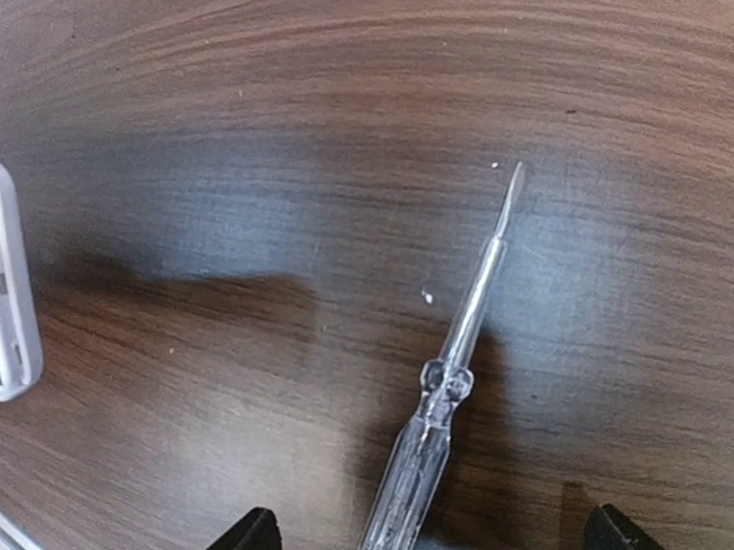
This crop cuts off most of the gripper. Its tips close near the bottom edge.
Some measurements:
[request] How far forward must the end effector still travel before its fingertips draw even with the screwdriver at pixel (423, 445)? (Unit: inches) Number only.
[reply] 1
